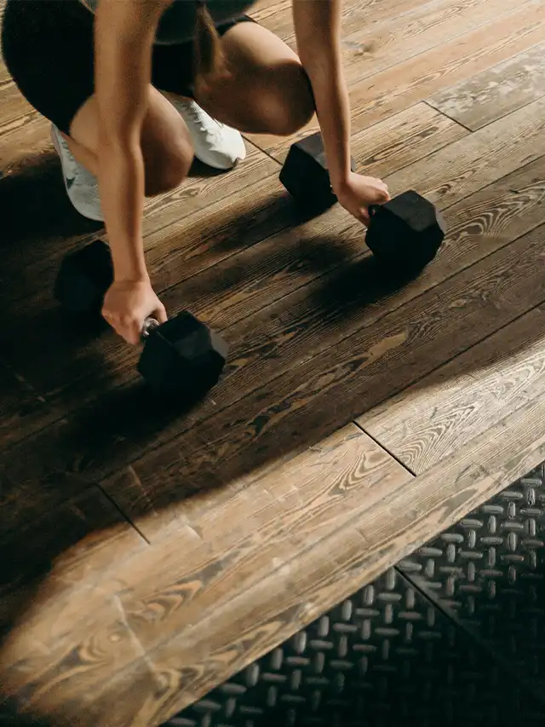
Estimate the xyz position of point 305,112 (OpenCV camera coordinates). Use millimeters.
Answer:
(64, -488, 1585)

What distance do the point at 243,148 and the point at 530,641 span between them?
3.92 feet

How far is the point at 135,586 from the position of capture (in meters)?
1.17

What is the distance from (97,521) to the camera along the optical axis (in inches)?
49.2

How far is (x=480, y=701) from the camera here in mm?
1059

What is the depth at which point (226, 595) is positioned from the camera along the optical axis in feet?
3.83

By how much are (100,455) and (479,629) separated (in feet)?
2.10

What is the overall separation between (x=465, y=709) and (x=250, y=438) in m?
0.52

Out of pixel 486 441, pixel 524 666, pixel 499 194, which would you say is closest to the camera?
pixel 524 666

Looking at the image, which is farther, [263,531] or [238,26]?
[238,26]

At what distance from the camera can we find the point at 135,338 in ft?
4.51

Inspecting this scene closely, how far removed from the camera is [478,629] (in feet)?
3.70

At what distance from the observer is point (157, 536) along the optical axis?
1.23 metres

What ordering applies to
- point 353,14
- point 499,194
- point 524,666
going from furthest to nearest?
point 353,14 → point 499,194 → point 524,666

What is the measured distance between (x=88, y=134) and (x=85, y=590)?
0.76m

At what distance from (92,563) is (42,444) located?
245mm

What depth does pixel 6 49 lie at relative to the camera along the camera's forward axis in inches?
56.6

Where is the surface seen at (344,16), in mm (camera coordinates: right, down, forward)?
(193, -931, 2186)

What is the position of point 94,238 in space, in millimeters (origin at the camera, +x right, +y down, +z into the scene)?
(-364, -257, 1667)

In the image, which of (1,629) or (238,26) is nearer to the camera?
(1,629)

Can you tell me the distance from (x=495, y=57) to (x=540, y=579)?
1406mm

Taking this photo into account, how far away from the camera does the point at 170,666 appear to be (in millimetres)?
1094

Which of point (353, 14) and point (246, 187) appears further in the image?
point (353, 14)
